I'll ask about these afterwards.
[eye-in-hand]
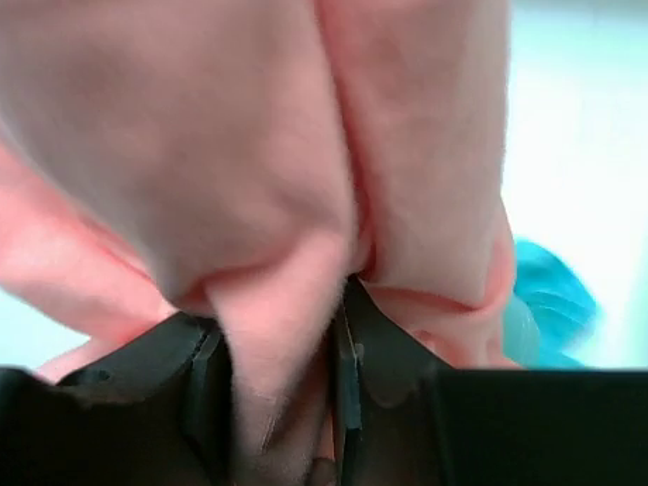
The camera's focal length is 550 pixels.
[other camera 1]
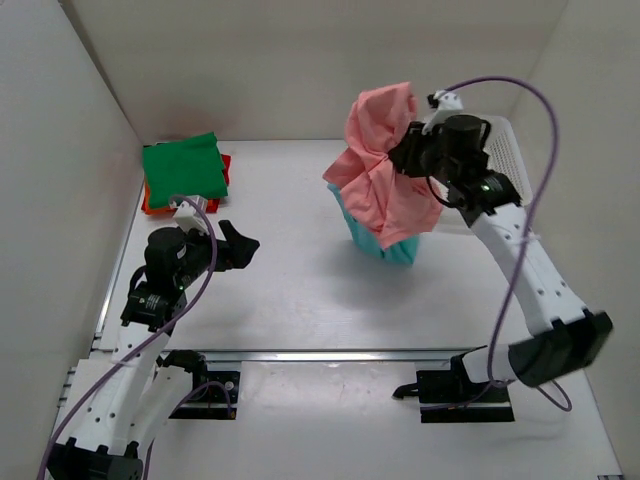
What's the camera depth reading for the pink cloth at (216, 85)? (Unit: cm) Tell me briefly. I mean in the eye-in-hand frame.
The depth is 8.5 cm.
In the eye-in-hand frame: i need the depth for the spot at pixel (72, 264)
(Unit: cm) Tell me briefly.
The depth is 11.2 cm.
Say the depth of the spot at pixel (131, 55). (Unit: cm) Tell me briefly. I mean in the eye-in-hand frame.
7.9 cm, roughly.
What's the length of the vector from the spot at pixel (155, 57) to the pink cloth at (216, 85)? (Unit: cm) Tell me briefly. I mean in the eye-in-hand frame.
~1.0 cm
